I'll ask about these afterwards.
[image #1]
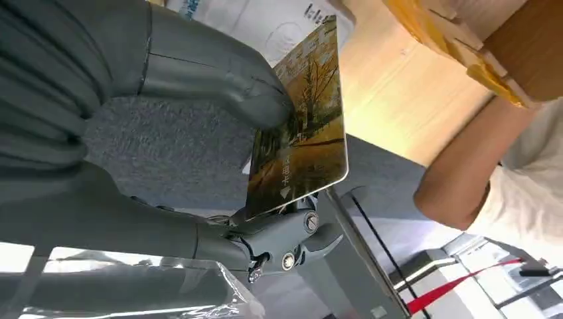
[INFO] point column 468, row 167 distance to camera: 43 cm.
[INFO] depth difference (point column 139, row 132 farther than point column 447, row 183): 64 cm.
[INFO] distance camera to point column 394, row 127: 37 cm.
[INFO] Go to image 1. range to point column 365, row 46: 26 cm.
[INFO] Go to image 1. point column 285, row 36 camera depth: 19 cm.
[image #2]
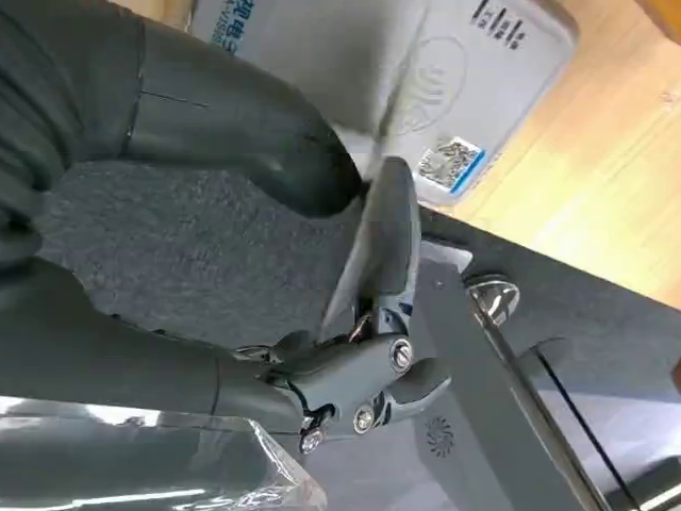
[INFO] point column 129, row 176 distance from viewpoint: 98 cm.
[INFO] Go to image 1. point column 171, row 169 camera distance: 129 cm.
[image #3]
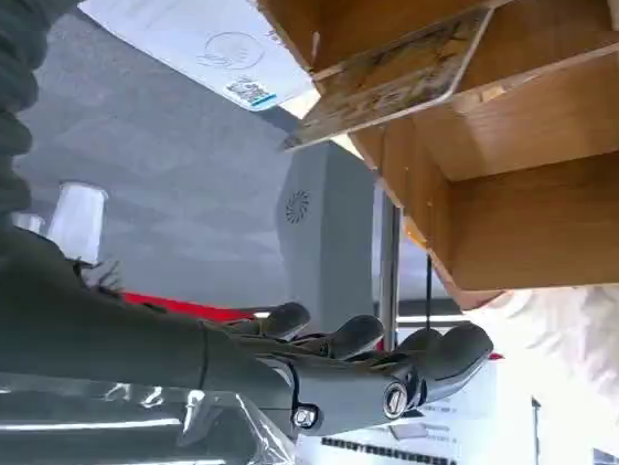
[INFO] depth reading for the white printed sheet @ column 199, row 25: 23 cm.
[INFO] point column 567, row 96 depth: 19 cm.
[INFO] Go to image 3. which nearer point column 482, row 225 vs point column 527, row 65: Point column 527, row 65.
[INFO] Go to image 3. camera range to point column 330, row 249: 118 cm.
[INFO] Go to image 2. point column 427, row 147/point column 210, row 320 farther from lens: Point column 210, row 320.
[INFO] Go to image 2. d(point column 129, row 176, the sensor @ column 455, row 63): 96 cm.
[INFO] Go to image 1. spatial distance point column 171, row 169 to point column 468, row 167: 116 cm.
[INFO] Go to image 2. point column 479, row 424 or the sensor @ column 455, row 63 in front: The sensor @ column 455, row 63.
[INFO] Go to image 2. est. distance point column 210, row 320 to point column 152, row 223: 38 cm.
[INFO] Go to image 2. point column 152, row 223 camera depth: 106 cm.
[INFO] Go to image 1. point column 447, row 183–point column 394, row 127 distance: 17 cm.
